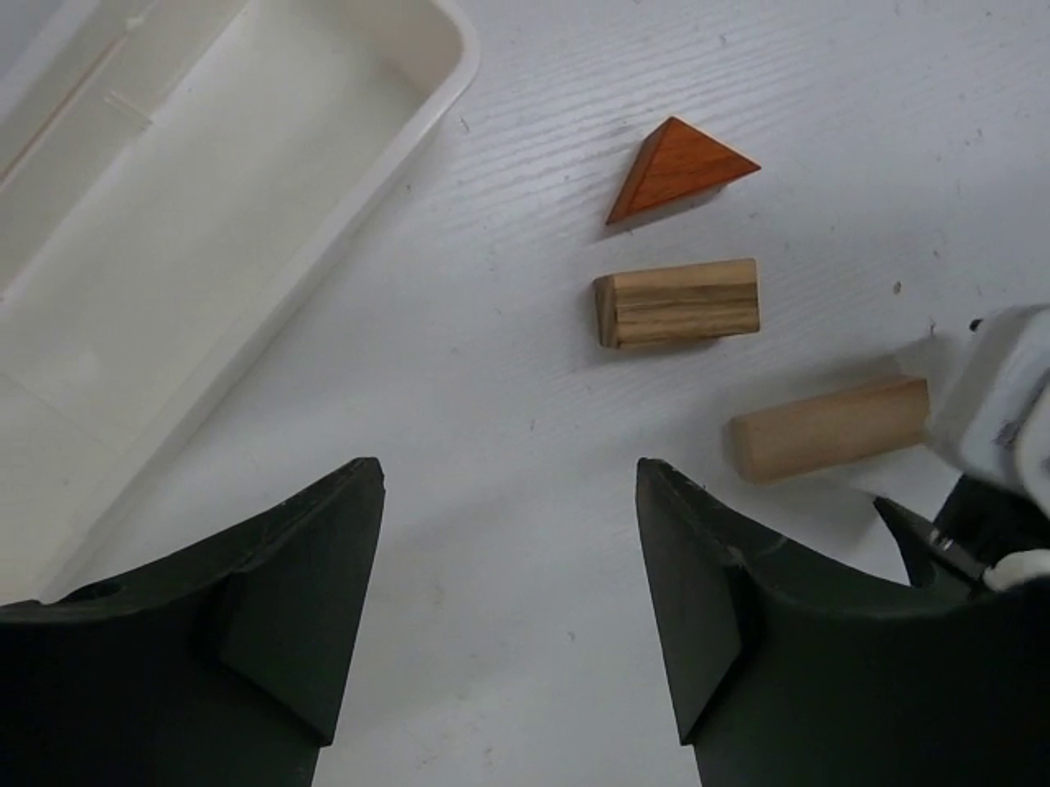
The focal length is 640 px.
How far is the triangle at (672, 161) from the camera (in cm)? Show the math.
Real span ≈ 2.7 cm
Endpoints: (660, 127), (684, 195)
Apparent span = √((684 − 660)² + (195 − 127)²) = 72 px
Distance from the camera = focal length × real span ÷ apparent span = 640 × 2.7 ÷ 72 = 24.0 cm
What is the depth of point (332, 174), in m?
0.251
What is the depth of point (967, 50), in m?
0.285
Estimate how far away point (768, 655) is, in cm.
6.9
